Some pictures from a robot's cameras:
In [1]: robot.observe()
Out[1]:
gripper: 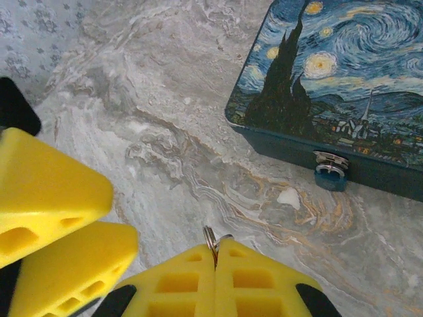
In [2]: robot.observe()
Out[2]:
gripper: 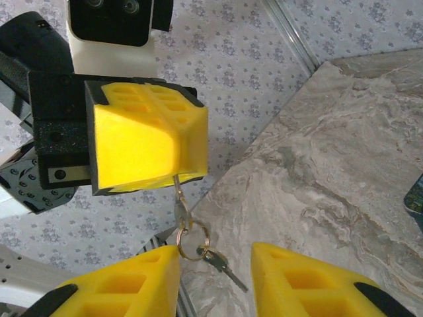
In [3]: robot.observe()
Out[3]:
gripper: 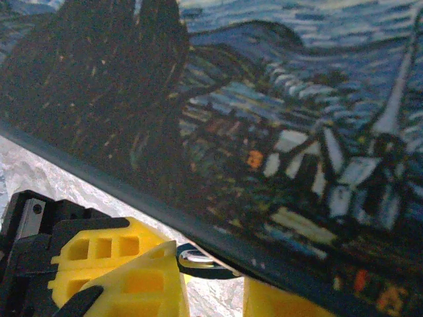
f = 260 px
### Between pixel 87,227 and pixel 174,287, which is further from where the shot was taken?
pixel 87,227

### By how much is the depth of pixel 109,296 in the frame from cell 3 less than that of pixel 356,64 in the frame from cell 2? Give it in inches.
23.2 in

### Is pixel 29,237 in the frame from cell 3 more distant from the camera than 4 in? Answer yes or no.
yes

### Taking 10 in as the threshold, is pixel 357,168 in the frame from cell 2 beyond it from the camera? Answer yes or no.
yes

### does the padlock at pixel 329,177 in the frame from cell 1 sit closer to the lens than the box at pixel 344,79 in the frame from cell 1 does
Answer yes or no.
no

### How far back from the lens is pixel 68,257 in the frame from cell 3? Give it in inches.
roughly 5.1 in

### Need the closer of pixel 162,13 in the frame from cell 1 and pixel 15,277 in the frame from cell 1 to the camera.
pixel 15,277 in the frame from cell 1

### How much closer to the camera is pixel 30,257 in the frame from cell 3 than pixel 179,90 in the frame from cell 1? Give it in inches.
8.3 in

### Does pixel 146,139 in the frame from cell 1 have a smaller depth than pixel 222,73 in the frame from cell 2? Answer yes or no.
yes

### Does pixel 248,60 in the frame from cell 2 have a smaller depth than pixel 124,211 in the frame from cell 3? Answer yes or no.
no

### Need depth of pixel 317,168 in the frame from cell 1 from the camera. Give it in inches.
roughly 8.0 in

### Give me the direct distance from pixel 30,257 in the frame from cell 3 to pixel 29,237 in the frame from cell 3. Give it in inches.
roughly 0.4 in

